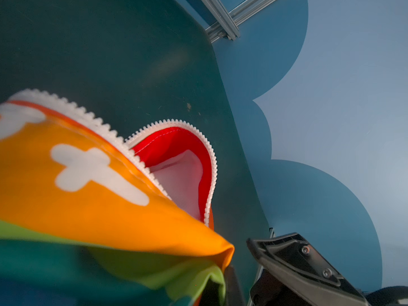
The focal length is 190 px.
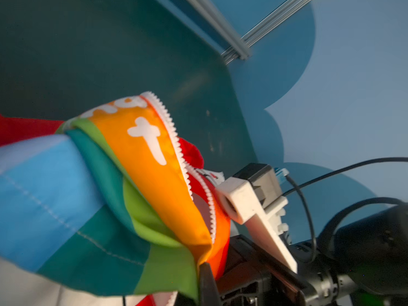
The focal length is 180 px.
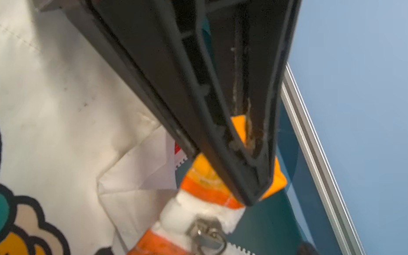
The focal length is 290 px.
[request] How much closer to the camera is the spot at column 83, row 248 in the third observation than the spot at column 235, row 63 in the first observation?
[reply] 55.3 centimeters.
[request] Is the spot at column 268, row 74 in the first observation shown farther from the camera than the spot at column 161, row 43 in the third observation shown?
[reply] Yes.
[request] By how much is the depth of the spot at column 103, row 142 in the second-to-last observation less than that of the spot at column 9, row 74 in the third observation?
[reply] 3.5 centimeters.
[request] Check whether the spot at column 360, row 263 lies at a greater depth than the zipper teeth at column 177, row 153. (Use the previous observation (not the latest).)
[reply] Yes.
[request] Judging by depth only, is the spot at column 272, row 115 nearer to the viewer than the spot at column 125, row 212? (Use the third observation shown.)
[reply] Yes.
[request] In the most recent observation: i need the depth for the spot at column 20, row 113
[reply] 13.0 centimeters.
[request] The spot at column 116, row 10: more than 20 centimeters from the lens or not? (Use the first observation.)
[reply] Yes.
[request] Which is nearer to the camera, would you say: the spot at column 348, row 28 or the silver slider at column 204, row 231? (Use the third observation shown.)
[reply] The silver slider at column 204, row 231.
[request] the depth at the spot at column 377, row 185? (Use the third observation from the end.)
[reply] 53.4 centimeters.
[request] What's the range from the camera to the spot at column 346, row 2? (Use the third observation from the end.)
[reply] 52.4 centimeters.
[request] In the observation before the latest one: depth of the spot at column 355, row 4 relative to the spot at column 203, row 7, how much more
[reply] 10.1 centimeters.
